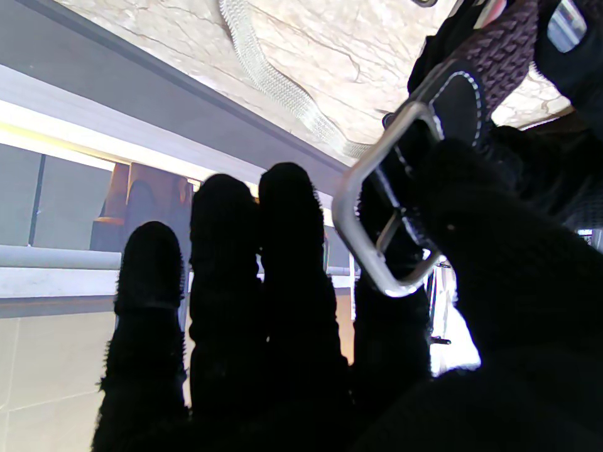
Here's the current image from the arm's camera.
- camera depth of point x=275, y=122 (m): 0.584
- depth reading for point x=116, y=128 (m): 0.371
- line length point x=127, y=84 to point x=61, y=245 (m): 0.194
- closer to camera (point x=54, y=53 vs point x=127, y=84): point x=54, y=53
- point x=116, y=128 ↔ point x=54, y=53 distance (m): 0.085
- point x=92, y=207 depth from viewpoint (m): 0.345
